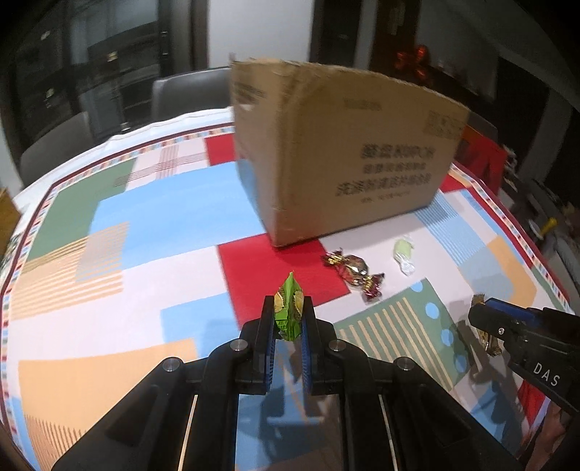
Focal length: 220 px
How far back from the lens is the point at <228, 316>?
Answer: That's 16.1 centimeters.
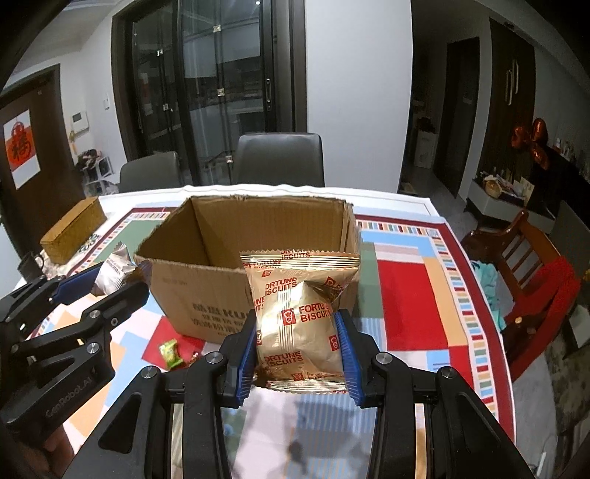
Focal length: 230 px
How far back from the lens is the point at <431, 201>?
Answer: That's 214.8 centimeters.
